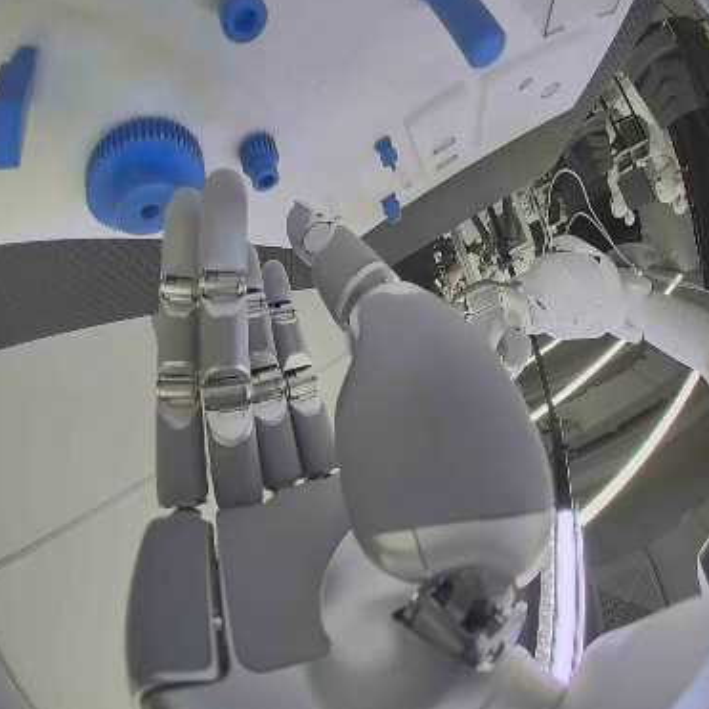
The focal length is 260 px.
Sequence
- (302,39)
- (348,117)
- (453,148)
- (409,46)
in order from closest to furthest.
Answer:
(302,39)
(409,46)
(348,117)
(453,148)

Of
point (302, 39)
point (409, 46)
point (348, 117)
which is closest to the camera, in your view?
point (302, 39)

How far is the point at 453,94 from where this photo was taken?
0.14 meters

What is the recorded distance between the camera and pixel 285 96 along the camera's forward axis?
9.6 cm

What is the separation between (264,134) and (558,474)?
2.862 ft

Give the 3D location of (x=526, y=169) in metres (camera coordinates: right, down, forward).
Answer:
(0.340, -0.281, 0.386)

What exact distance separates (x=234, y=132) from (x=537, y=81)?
244 millimetres

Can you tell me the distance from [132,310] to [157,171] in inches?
7.59

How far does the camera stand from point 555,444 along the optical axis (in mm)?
622

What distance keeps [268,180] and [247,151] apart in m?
0.02

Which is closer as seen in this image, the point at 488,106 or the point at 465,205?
the point at 488,106

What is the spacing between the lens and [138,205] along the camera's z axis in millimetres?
82

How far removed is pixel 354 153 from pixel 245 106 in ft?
0.33

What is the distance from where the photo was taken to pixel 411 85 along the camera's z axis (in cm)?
12.2

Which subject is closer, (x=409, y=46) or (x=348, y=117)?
(x=409, y=46)

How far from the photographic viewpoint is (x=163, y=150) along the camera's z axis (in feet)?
0.25

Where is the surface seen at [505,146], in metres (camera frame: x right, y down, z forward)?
(0.205, -0.217, 0.265)

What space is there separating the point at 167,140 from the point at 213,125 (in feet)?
0.08

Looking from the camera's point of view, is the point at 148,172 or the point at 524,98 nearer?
the point at 148,172

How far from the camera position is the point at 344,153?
0.17 meters

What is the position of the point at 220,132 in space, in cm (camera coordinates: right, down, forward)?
(-6.6, -8.6, 9.7)

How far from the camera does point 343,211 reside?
0.25 m

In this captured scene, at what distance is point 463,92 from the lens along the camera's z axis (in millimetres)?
140
